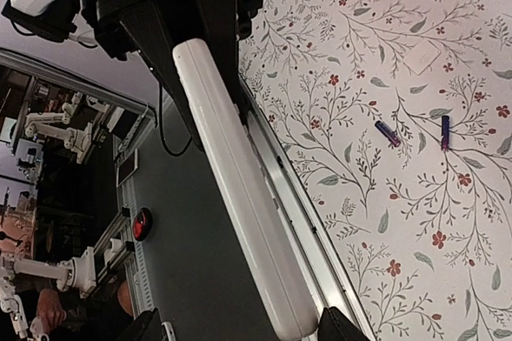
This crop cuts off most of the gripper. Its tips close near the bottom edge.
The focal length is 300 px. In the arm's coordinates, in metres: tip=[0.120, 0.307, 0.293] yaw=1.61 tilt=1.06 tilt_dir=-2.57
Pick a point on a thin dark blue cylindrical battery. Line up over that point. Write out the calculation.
Thin dark blue cylindrical battery: pixel (445, 121)
Going straight down, the gripper lands at: (406, 288)
Error right in the picture ≈ 0.093 m
Error up in the picture ≈ 0.175 m
Picture right, in the arm's axes = (cos(yaw), sin(yaw)) = (cos(1.61), sin(1.61)) = (-0.039, 0.999)
Picture up, in the arm's axes = (-sin(yaw), cos(yaw)) = (-0.999, -0.039)
Move = error right · picture right + error up · picture up = 0.093 · (-0.039, 0.999) + 0.175 · (-0.999, -0.039) = (-0.178, 0.086) m
New position = tip + move = (0.120, 0.307) + (-0.178, 0.086) = (-0.058, 0.393) m
Distance to move = √((-0.178)² + 0.086²) = 0.198 m
Lined up to begin with (within 0.02 m)? 0.198 ≥ 0.02, so no
